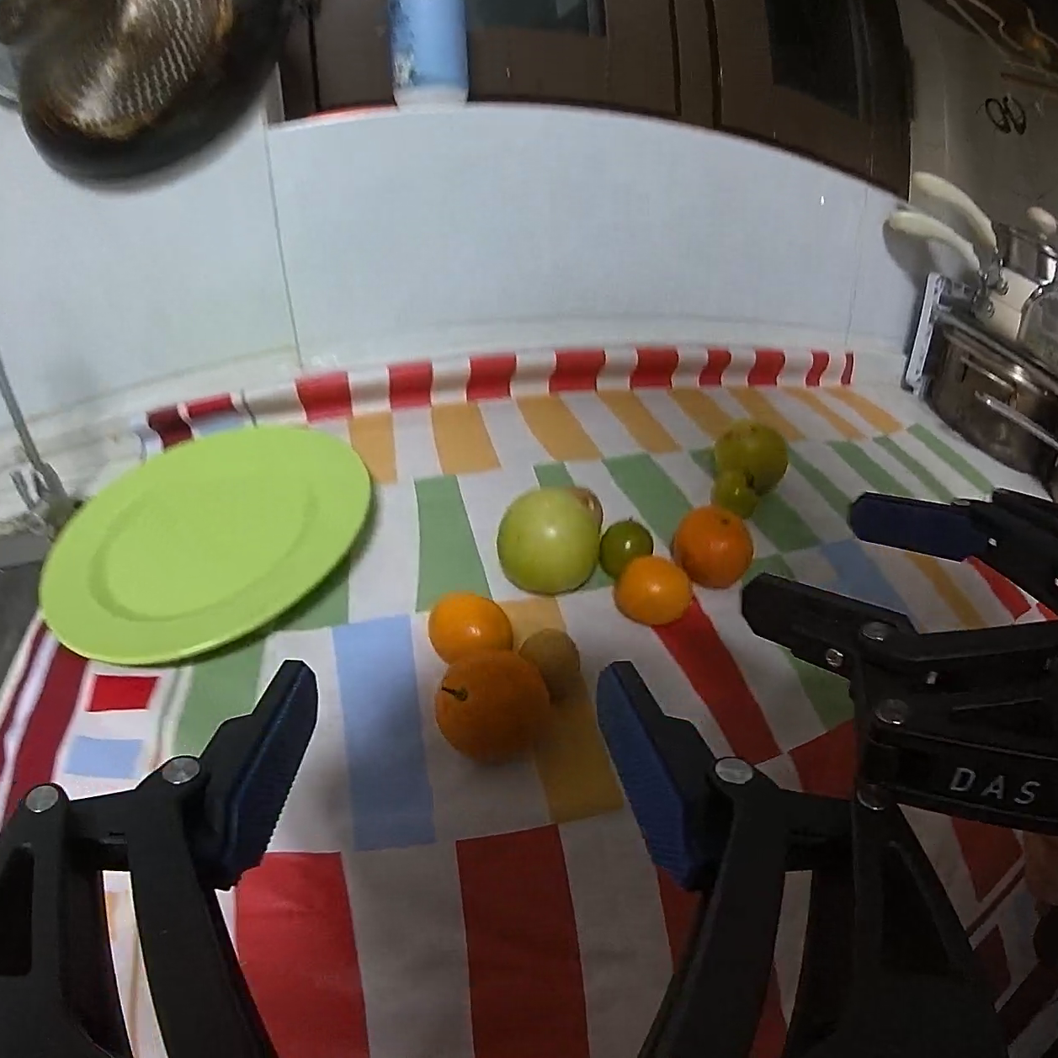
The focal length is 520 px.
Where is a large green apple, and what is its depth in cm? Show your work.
Pixel: (546, 541)
Edge pixels: (549, 486), (549, 596)
Span in pixels = 596 - 486 = 110 px
Physical span: about 5.1 cm
Depth = focal length * physical span / span in pixels = 520 * 5.1 / 110 = 24.1 cm
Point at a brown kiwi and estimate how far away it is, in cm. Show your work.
Pixel: (550, 662)
Edge pixels: (534, 632), (575, 685)
Span in pixels = sqrt((575 - 534)^2 + (685 - 632)^2) = 67 px
Physical span: about 2.7 cm
Depth = focal length * physical span / span in pixels = 520 * 2.7 / 67 = 21.0 cm
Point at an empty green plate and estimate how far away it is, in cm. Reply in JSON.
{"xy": [206, 544], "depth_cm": 28.7}
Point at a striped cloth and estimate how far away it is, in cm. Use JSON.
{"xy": [512, 915], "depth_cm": 13.3}
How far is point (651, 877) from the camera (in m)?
0.137
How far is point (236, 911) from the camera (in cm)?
13.1
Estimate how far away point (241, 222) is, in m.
0.316
